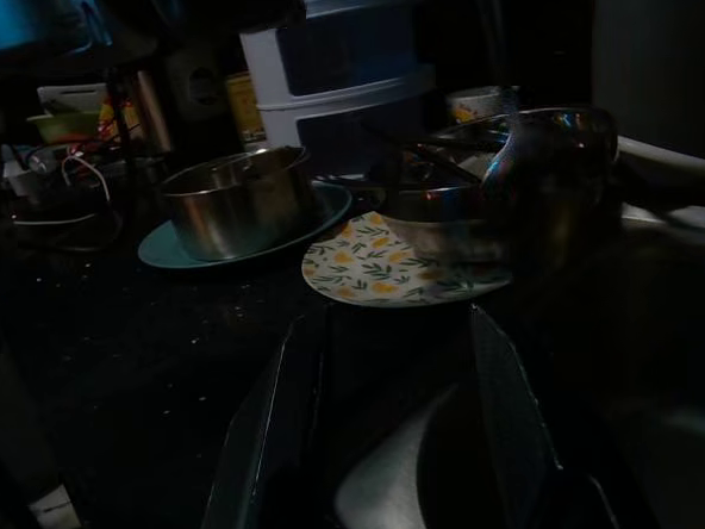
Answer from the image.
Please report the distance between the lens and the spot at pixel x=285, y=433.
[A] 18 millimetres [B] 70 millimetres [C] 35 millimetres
[B]

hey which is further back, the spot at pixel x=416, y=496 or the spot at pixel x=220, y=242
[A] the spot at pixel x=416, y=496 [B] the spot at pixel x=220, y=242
[B]

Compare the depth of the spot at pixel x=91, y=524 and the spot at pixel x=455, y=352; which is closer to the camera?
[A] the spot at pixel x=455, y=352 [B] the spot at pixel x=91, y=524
[B]

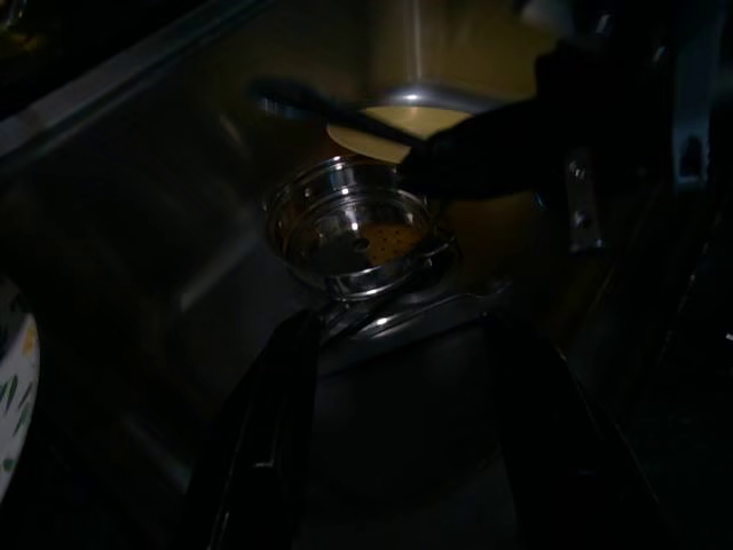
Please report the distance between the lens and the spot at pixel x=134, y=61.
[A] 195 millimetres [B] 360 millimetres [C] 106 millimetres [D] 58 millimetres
[B]

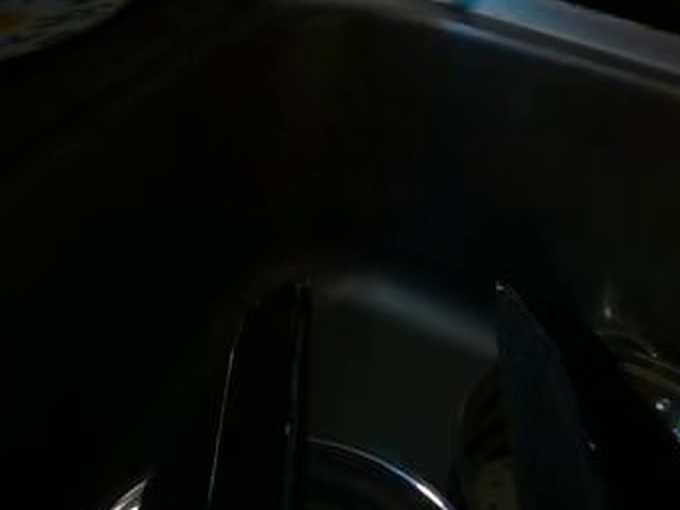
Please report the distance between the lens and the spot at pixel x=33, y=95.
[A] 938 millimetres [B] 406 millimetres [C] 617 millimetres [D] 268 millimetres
[D]

